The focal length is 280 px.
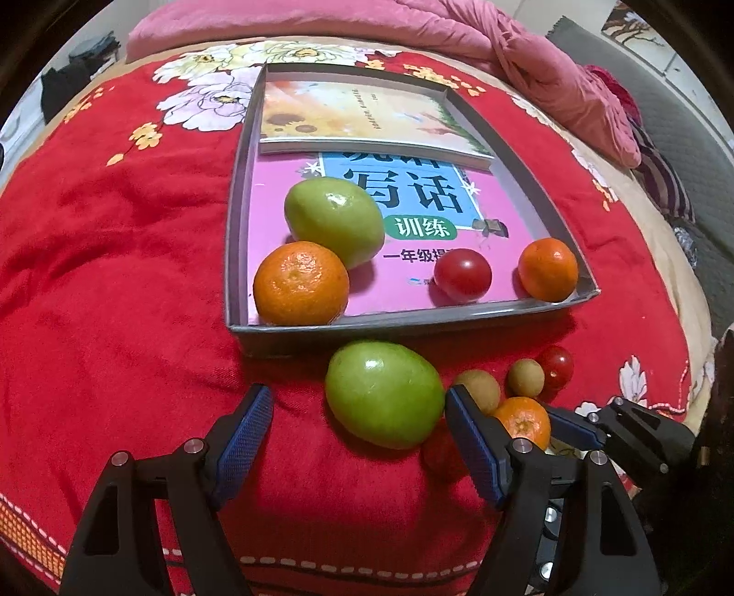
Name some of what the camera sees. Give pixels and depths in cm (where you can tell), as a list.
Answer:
- box (236,193): 12.1 cm
- green fruit (334,221): 11.5 cm
- orange (301,284): 10.0 cm
- bed (115,275)
- tomato (462,274): 13.1 cm

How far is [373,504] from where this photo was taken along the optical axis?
105 millimetres

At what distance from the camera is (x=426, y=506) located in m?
0.109

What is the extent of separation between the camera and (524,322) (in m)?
0.147

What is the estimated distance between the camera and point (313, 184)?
118 millimetres

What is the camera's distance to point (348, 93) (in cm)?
22.2

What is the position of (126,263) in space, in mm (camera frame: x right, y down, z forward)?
(-142, -30, 126)

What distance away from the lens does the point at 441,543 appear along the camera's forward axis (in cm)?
10.1

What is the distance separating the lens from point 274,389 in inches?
4.50

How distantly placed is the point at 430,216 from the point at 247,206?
0.114 metres

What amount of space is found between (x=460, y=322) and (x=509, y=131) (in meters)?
0.323

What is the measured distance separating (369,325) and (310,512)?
0.084 m

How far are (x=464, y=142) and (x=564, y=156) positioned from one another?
22.9 centimetres

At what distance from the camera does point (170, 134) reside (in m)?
0.156

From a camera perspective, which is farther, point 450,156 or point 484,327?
point 450,156

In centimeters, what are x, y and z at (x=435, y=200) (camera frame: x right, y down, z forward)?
(5.2, -7.9, 18.2)

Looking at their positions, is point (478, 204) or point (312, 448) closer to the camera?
point (312, 448)

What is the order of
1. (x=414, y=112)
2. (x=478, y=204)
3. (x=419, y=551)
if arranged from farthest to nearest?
(x=414, y=112), (x=478, y=204), (x=419, y=551)
